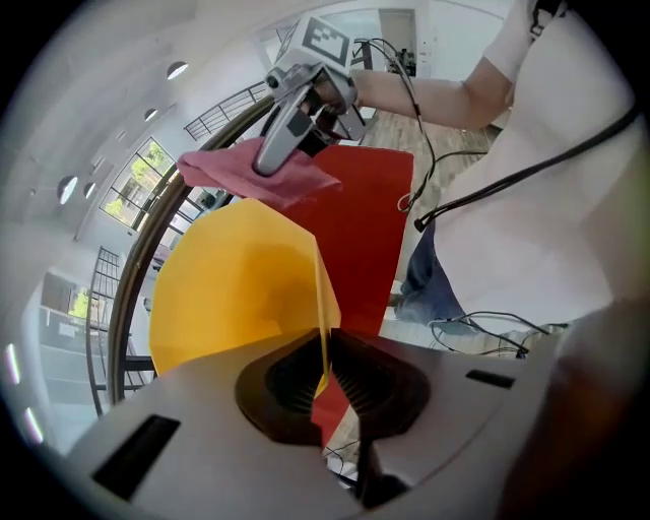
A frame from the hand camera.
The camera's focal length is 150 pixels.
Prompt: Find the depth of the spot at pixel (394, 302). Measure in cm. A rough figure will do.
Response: 101 centimeters

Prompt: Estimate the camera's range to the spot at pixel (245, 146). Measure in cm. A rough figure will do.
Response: 14 centimeters

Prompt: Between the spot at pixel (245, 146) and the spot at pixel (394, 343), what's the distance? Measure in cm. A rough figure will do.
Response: 22 centimeters

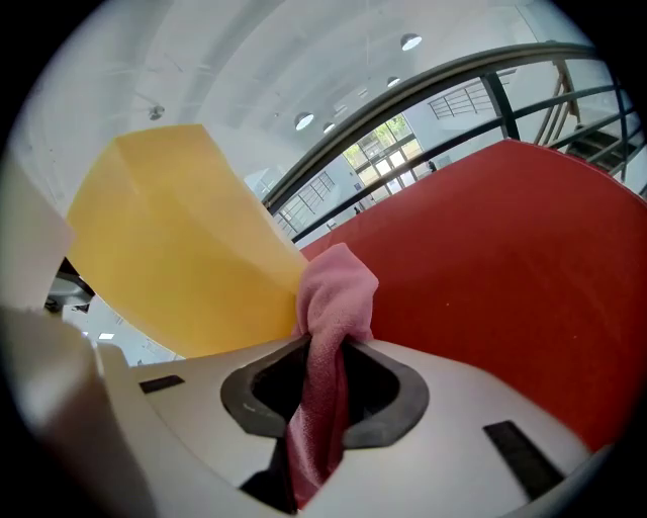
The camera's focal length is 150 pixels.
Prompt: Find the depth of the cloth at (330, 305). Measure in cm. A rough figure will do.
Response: 10 centimeters

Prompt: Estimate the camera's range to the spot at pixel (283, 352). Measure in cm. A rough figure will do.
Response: 8 centimeters

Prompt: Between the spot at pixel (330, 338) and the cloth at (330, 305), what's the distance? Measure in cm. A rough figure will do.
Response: 2 centimeters

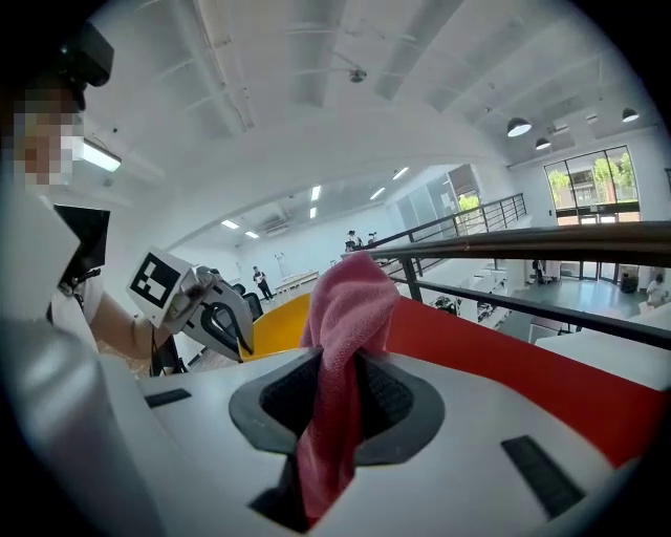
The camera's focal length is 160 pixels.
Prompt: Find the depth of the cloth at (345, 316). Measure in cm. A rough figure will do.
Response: 11 centimeters

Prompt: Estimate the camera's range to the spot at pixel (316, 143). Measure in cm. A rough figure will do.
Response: 205 centimeters

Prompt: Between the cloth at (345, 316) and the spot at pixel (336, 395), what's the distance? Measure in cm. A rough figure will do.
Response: 6 centimeters

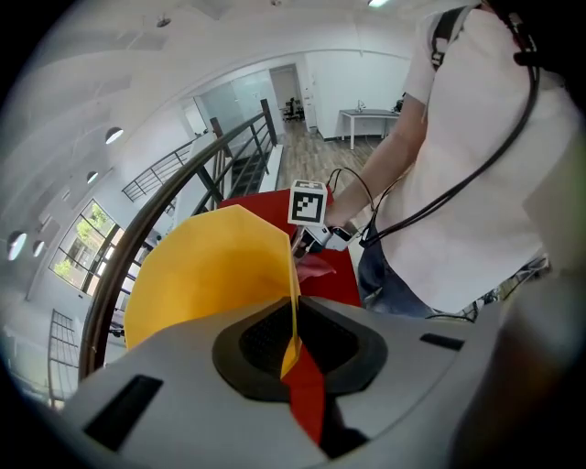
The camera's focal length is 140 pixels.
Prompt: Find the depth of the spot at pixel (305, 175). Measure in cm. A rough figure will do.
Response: 232 centimeters

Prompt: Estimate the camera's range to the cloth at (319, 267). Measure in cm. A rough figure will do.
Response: 32 centimeters

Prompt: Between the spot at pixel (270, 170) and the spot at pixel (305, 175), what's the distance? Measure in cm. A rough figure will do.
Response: 66 centimeters

